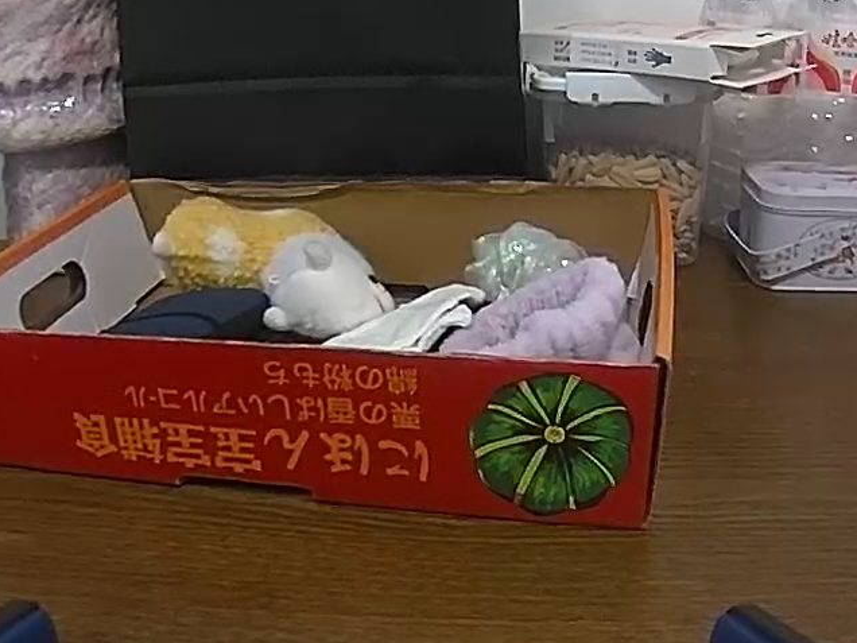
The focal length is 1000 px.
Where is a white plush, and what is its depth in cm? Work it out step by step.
Pixel: (320, 283)
Edge pixels: (267, 309), (368, 261)
Size in pixels = √((368 - 267)² + (309 - 261)²) = 112 px
Real size ≈ 5.6 cm
Depth = focal length · real size / size in pixels = 1000 · 5.6 / 112 = 50.0 cm
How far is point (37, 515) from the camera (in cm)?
40.0
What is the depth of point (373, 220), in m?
0.578
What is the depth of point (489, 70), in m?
0.565
